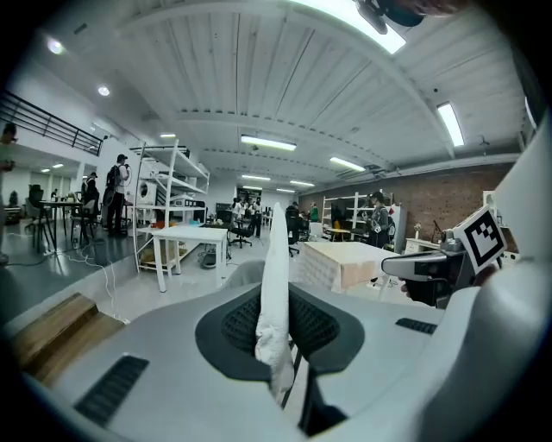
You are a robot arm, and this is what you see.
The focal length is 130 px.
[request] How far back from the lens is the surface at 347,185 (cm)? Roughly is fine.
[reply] 537 centimetres
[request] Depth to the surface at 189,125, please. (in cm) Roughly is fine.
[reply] 239 centimetres
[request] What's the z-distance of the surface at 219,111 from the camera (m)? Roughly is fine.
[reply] 2.04 metres
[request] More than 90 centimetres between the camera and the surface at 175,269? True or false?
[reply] true
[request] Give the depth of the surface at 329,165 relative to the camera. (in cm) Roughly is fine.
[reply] 443 centimetres
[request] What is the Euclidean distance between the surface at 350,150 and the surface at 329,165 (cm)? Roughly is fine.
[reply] 157 centimetres
